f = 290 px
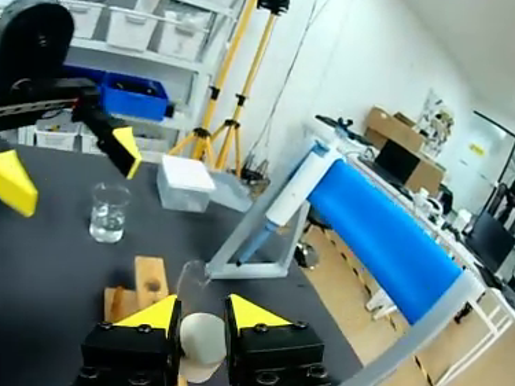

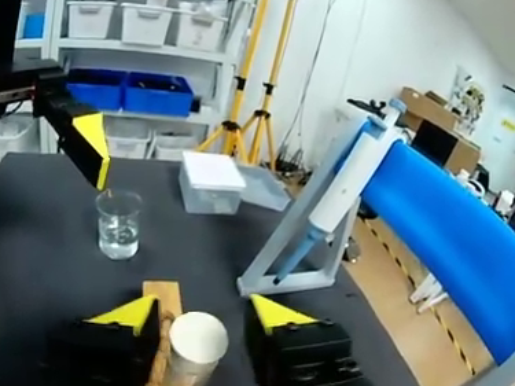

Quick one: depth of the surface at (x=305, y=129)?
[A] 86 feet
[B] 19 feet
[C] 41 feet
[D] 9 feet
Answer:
[D]
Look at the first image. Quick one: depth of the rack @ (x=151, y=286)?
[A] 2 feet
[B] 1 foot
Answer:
[B]
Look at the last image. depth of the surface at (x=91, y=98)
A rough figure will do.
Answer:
5 feet.
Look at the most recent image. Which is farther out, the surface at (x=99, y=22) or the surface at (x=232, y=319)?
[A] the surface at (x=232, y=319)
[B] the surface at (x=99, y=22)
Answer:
[B]
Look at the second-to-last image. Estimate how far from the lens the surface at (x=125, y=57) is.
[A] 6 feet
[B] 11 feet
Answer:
[A]
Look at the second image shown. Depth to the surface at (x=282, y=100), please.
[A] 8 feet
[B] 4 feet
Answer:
[A]
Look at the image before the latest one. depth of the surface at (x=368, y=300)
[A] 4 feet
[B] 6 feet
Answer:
[B]
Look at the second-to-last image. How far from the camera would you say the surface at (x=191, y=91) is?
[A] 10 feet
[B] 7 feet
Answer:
[B]
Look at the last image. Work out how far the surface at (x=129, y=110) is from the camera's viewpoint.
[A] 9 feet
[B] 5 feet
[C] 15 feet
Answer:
[B]
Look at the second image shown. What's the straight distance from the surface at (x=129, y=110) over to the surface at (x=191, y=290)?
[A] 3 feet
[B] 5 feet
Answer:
[B]
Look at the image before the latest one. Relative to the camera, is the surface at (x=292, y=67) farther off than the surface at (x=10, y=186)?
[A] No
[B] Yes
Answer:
[B]
